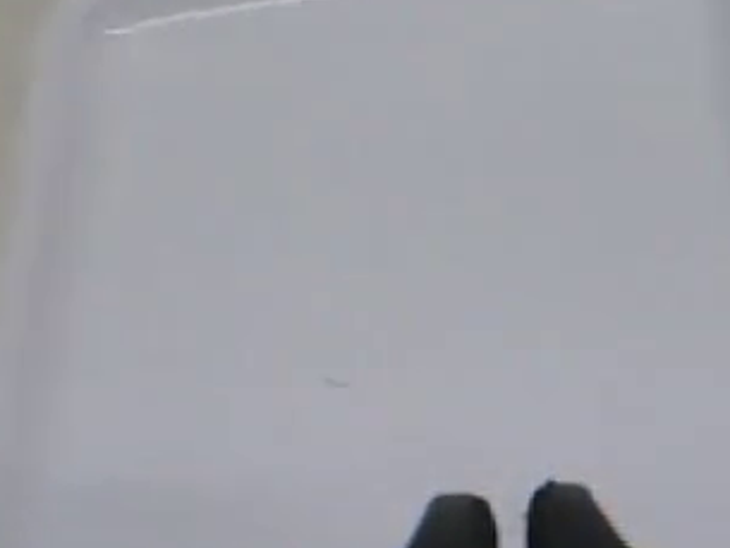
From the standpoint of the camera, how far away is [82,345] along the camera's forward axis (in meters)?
0.31

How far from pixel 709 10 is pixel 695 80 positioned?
2.3cm

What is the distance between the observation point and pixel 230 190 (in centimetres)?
32.4

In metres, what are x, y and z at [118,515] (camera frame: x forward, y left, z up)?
(0.279, 0.057, -0.056)

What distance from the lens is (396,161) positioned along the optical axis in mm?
313

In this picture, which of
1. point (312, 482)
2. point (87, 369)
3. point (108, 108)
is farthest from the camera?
point (108, 108)

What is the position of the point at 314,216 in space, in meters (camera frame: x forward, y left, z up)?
(0.311, 0.013, 0.015)

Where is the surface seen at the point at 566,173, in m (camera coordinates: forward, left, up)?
(0.294, -0.051, 0.025)

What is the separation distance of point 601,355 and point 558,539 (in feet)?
0.55

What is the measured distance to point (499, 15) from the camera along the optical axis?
0.33 m

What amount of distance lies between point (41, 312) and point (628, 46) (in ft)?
0.55

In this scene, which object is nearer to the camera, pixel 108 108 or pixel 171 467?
pixel 171 467

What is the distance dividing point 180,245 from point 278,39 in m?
0.07

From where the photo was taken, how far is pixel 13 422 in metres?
0.30

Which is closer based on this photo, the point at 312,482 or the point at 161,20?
the point at 312,482

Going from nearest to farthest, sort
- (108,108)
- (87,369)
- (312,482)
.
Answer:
(312,482), (87,369), (108,108)

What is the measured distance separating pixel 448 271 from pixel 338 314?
0.096 ft

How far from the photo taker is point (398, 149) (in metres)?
0.31

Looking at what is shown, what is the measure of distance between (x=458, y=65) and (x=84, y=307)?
0.12 meters

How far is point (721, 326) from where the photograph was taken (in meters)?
0.26

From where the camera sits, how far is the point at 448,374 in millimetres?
273

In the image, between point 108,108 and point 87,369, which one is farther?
point 108,108

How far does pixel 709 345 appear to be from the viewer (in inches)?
10.13
